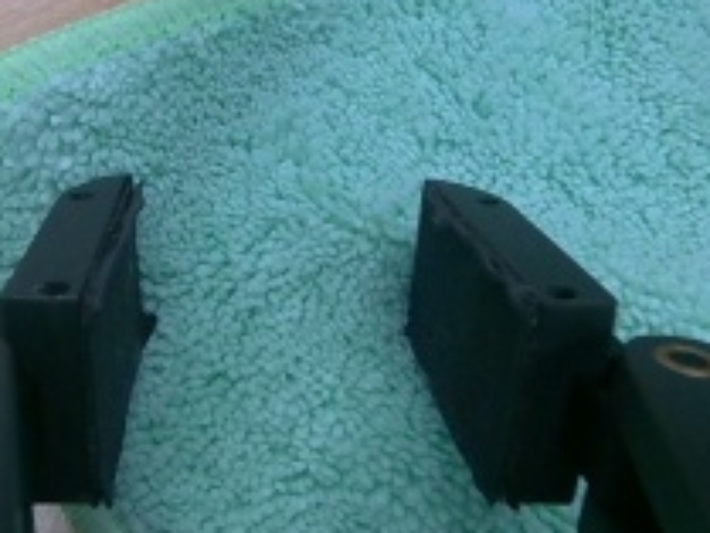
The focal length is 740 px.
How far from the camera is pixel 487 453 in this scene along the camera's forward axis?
84mm

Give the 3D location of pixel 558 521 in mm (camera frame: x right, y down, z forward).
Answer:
(24, 31, 96)

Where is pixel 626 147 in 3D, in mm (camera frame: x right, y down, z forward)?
(43, -19, 128)

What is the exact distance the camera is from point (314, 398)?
97 mm

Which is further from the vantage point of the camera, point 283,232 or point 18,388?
point 283,232

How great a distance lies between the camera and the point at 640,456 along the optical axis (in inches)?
2.70

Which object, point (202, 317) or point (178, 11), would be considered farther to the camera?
point (178, 11)

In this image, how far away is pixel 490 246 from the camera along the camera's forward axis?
8.6cm

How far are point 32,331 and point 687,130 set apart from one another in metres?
0.11

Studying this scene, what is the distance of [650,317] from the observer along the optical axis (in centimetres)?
11.2

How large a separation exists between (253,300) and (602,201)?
0.188ft

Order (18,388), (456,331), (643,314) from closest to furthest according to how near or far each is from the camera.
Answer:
(18,388), (456,331), (643,314)

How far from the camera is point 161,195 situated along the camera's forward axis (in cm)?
10.3

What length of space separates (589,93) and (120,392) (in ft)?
0.31

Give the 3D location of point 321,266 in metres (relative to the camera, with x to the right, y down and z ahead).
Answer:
(-0.005, 0.000, 0.104)

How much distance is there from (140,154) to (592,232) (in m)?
0.07

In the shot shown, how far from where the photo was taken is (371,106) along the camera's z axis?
12.2 cm

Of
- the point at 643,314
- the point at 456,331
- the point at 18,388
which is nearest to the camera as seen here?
the point at 18,388

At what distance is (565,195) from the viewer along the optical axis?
0.394ft

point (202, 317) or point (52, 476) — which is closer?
point (52, 476)

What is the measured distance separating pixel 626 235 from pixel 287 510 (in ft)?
0.21

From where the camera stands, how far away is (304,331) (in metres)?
0.10
